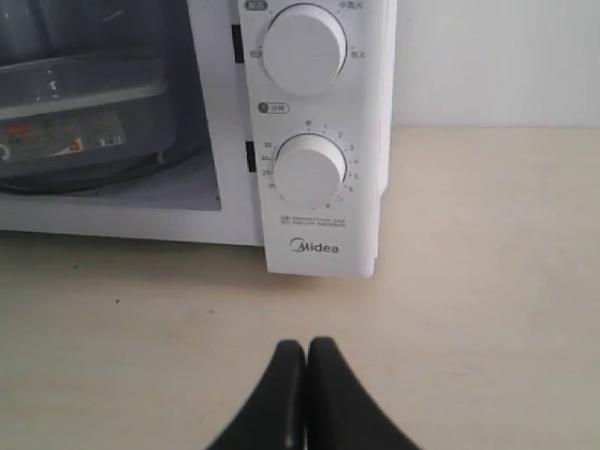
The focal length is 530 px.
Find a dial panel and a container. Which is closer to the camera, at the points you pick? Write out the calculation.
Dial panel: pixel (315, 161), depth: about 32.4 cm
Container: pixel (67, 113), depth: about 43.1 cm
Depths: 32.4 < 43.1
Closer to the camera: dial panel
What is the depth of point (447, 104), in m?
0.640
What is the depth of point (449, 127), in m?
0.659
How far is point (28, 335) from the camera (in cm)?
38.8
